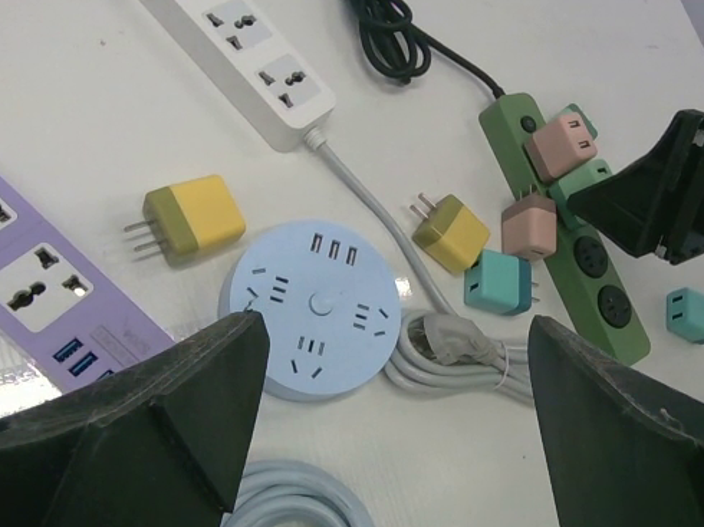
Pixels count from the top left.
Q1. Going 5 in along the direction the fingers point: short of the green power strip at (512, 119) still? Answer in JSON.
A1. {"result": true}

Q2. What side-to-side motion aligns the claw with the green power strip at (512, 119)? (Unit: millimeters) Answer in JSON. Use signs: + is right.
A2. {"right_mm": 82}

